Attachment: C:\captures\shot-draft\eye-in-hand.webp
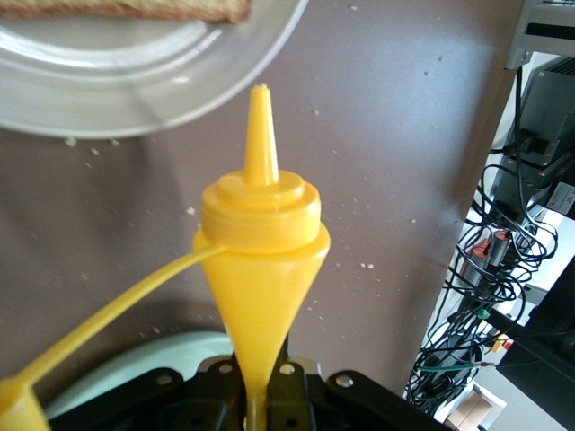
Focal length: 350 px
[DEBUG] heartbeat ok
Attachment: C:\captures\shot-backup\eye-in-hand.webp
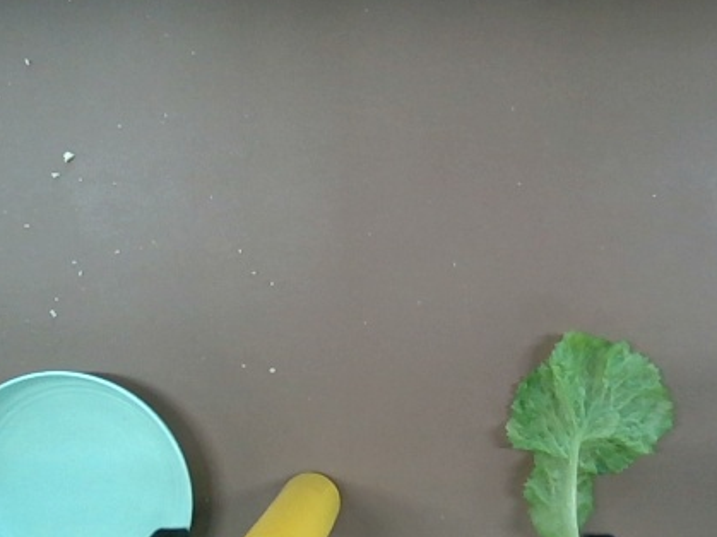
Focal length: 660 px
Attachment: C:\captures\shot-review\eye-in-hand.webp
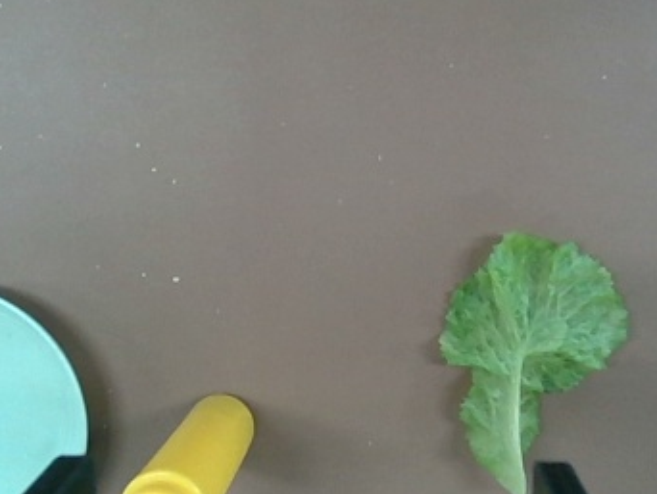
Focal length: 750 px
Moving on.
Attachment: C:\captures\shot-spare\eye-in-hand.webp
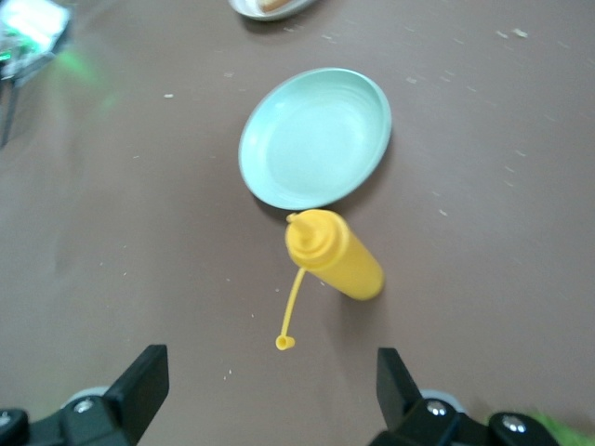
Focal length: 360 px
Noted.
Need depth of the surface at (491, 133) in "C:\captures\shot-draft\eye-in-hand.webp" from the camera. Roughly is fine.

~44 cm

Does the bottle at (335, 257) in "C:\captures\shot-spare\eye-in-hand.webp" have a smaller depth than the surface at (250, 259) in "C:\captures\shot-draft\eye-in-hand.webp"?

no

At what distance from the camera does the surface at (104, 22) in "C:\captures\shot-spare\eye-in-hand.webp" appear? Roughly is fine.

~83 cm

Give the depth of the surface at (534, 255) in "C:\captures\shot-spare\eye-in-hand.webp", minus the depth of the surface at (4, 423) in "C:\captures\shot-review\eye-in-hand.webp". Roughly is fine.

-22 cm

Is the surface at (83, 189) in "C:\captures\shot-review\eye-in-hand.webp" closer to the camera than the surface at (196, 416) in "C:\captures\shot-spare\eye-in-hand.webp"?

no

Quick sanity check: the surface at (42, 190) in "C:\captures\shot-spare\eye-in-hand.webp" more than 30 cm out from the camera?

yes

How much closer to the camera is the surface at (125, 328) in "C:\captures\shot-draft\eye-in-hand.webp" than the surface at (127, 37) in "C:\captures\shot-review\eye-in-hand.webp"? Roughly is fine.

28 cm

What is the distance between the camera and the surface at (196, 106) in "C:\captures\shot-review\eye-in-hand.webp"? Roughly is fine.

~51 cm

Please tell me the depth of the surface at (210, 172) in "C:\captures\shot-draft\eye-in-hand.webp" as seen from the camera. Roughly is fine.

~22 cm

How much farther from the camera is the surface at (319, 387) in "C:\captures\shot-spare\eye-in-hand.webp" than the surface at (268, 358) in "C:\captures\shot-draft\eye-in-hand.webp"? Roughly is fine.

25 cm

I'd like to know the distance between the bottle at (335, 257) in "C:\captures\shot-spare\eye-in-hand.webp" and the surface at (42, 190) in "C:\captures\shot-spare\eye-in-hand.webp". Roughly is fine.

~70 cm

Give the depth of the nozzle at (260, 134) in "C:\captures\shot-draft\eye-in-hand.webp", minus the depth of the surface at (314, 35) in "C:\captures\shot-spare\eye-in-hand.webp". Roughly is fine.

-43 cm

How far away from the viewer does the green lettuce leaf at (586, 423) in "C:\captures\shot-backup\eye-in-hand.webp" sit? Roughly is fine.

~47 cm

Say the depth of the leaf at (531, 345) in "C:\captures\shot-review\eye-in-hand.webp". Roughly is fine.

~49 cm

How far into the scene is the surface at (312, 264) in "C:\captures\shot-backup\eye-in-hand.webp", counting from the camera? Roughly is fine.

~52 cm

